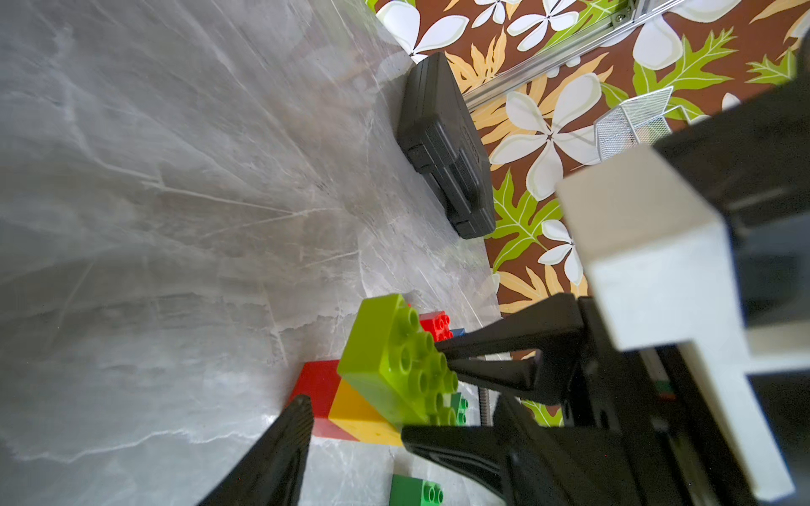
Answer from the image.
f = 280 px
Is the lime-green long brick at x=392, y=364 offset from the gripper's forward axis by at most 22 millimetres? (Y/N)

Y

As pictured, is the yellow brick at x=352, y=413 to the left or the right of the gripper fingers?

Left

